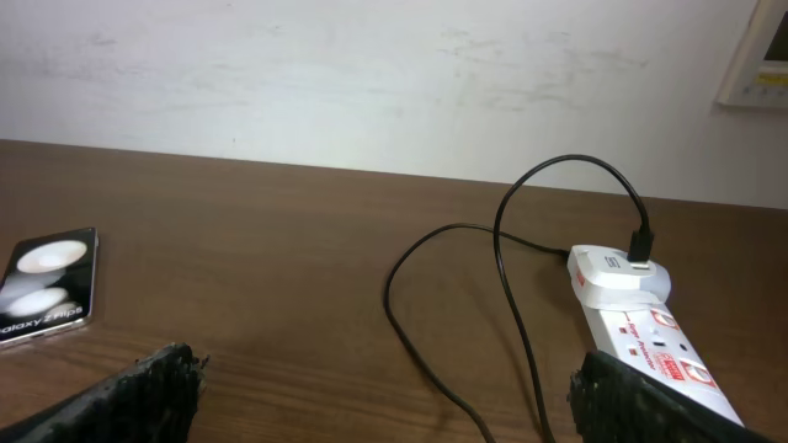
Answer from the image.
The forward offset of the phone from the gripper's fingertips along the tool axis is 252 mm.
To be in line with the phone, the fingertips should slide 329 mm to the left.
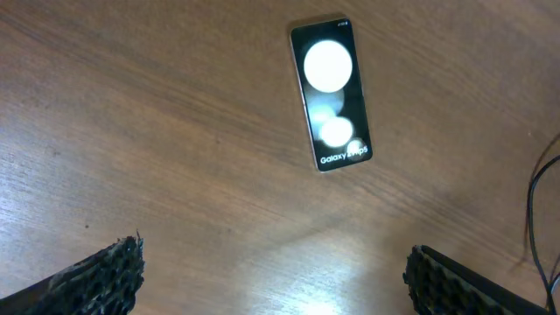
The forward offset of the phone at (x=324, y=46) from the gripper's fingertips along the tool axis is 268 mm.
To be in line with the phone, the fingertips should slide 49 mm to the right.
